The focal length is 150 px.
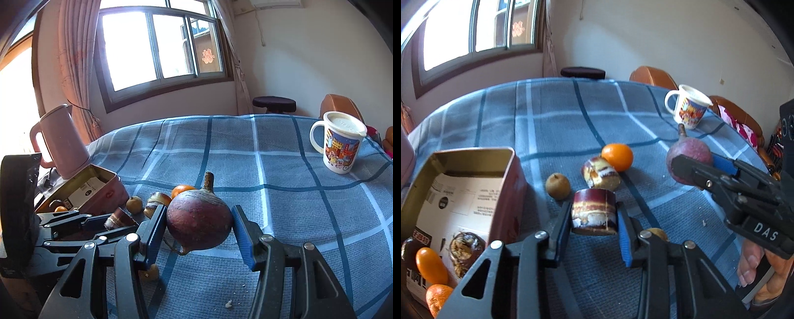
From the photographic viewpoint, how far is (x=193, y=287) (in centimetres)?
11.2

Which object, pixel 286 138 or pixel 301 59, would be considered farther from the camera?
pixel 301 59

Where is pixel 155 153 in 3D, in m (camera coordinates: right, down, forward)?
(-0.096, -0.037, 0.333)

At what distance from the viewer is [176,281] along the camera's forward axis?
0.390 feet

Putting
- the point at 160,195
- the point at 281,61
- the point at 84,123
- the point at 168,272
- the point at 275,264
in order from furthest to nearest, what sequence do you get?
the point at 281,61
the point at 84,123
the point at 160,195
the point at 168,272
the point at 275,264

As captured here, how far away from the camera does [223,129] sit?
32.8cm

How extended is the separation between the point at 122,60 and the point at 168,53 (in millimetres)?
524

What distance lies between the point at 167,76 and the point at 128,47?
54.2 centimetres

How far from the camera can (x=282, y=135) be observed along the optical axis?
28.2 cm

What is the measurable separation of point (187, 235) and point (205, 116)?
1.061 feet

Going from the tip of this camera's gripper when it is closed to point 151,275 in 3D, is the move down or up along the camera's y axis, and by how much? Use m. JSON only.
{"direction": "down", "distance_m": 0.065}

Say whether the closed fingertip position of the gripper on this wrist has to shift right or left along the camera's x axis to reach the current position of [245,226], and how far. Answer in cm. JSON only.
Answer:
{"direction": "right", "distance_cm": 2.9}

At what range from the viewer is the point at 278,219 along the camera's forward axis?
15.6 centimetres

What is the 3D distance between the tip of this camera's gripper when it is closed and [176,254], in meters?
0.066

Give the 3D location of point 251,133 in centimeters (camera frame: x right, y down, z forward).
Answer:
(11.4, -7.8, 30.6)

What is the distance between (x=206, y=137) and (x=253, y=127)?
10.6 centimetres

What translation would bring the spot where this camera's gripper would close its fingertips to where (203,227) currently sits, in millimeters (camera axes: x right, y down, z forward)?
(3, 1, -39)

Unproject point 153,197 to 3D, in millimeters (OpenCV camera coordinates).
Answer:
(-58, 37, 186)

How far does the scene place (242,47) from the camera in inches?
68.44

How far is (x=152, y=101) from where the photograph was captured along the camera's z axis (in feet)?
4.009

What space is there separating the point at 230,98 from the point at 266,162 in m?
2.054

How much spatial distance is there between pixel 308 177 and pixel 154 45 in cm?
160.5

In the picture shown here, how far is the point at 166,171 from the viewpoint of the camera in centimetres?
28.2

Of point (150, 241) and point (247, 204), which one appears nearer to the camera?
point (150, 241)

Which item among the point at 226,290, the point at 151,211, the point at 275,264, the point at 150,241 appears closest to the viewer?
the point at 275,264

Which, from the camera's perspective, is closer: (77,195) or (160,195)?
(160,195)

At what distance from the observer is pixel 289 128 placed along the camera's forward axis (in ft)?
0.924
